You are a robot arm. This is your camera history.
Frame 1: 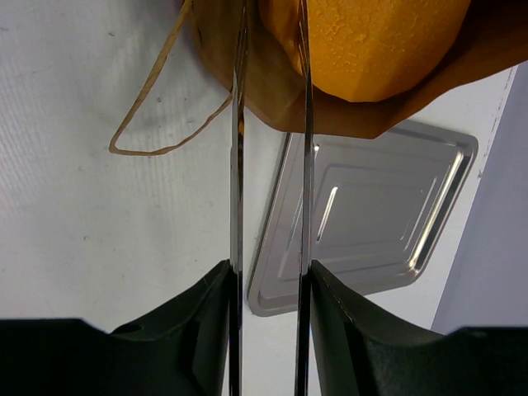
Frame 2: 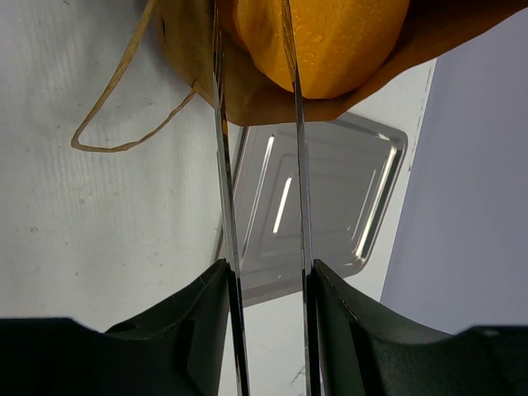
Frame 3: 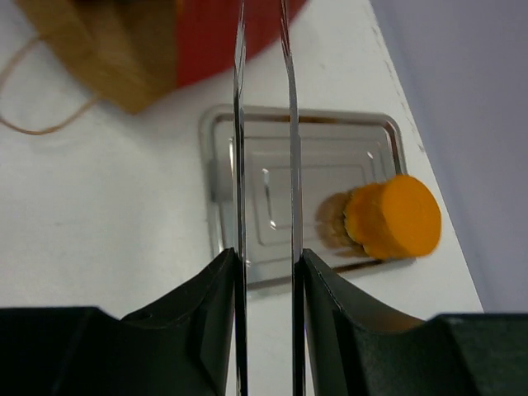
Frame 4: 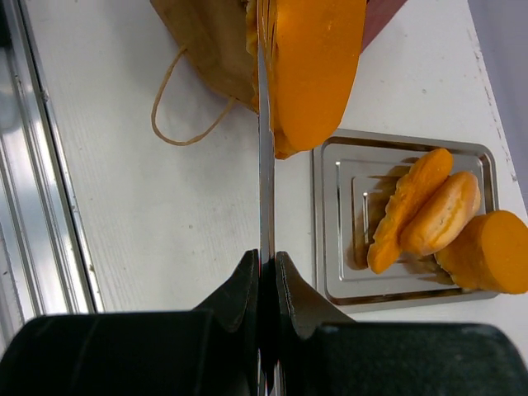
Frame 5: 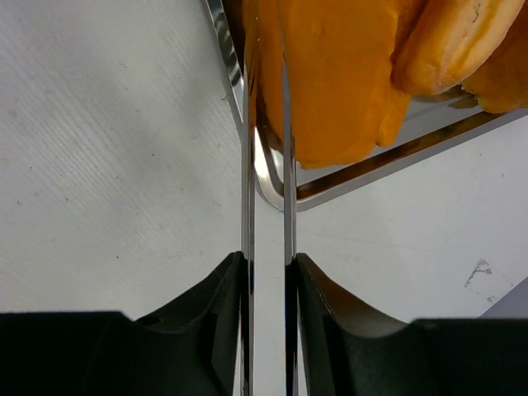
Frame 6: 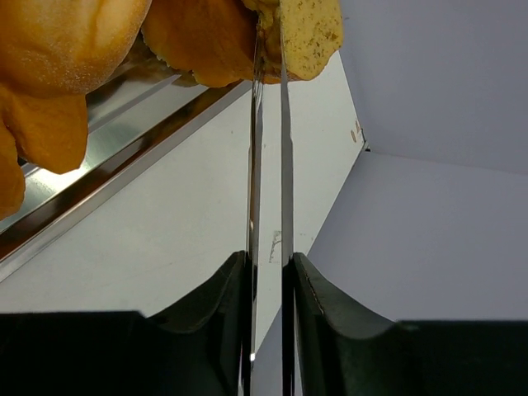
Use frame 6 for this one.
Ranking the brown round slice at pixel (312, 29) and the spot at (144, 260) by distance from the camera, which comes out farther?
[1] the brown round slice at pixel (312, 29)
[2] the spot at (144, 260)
2
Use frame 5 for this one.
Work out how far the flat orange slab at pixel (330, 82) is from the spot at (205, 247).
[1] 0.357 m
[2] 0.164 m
2
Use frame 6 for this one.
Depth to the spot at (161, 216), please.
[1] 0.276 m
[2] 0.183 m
1
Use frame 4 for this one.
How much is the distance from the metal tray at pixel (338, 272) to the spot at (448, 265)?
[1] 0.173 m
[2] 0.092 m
1
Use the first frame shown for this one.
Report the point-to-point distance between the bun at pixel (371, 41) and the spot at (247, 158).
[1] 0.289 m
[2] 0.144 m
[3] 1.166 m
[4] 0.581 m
2
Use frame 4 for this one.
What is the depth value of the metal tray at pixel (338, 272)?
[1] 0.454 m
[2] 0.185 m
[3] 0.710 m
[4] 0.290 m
1
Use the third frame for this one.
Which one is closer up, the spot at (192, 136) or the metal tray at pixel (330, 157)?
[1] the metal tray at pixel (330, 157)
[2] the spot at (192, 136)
2
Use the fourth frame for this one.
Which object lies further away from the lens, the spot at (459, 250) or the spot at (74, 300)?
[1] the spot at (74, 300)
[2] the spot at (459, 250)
2
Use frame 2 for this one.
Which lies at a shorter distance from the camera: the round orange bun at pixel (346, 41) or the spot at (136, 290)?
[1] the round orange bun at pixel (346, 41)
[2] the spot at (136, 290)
1
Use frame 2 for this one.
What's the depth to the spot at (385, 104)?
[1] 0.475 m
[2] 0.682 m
1
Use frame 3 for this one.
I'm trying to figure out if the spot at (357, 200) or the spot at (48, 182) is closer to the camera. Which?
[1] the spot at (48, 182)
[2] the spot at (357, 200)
1
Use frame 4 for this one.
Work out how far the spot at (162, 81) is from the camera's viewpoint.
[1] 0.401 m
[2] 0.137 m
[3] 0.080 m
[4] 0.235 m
1
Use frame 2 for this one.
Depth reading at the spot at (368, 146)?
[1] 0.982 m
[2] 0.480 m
2
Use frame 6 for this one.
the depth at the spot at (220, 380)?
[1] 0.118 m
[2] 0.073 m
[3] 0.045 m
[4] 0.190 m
2
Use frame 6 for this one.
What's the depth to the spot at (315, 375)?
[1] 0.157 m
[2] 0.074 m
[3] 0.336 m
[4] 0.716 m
2
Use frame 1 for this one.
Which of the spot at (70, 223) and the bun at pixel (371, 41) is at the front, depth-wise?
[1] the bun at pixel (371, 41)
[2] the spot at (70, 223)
1
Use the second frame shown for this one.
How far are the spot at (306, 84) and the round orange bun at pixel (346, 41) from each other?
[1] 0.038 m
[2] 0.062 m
1
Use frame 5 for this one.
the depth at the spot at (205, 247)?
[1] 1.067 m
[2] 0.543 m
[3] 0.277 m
3
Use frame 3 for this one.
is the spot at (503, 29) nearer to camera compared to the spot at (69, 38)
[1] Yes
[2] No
2
